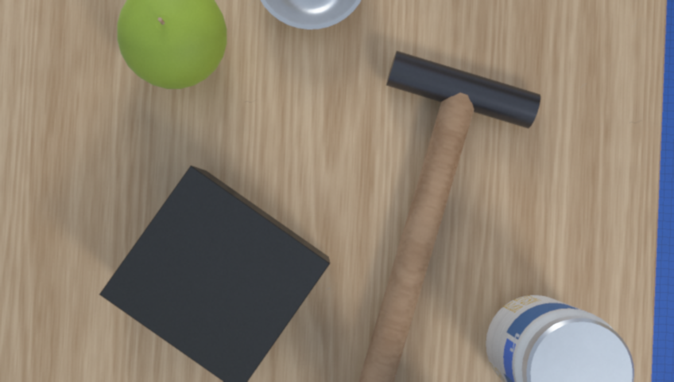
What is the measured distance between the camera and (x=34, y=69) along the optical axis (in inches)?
23.07

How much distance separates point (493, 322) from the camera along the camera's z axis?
0.577 meters

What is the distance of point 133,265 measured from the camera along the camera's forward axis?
511 mm

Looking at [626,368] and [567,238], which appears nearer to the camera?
[626,368]

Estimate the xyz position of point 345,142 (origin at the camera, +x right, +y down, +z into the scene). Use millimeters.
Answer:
(6, -36, 591)

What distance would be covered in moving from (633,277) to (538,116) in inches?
5.55

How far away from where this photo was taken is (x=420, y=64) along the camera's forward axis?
1.865 ft

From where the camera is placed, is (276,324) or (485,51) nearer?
(276,324)

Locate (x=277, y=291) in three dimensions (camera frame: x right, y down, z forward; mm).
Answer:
(-39, 66, 513)

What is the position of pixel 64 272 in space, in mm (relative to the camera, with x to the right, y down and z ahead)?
(-202, 60, 583)

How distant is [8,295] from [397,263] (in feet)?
0.944

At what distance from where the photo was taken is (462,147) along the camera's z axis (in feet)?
1.882

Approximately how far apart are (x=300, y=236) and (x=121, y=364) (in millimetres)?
163

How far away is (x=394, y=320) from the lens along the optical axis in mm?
563

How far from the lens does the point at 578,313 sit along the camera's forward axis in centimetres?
50.0

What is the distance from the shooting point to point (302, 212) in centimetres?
58.9

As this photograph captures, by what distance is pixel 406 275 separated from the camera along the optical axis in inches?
22.20

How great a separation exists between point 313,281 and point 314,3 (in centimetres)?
21.2

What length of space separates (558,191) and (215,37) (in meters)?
0.277

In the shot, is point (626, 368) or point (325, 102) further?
point (325, 102)

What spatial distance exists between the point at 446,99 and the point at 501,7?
0.088m
